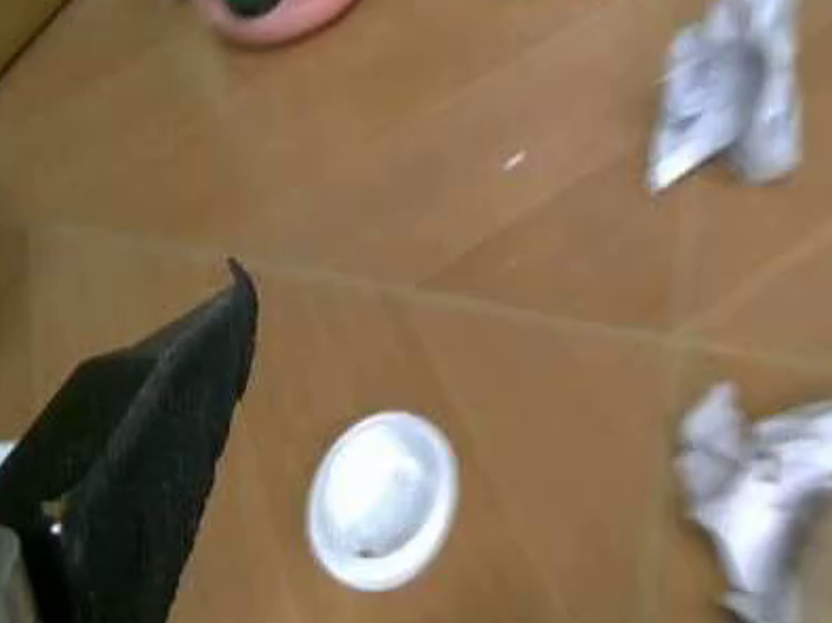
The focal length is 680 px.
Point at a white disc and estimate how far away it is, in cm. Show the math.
Pixel: (380, 499)
Edges: (308, 500), (456, 500)
Size in pixels = 456 - 308 = 148 px
Actual size ≈ 9.4 cm
Distance = focal length × actual size / size in pixels = 680 × 9.4 / 148 = 43.2 cm
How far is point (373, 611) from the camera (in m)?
0.407
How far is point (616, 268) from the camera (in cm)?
50.5
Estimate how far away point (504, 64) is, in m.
0.651
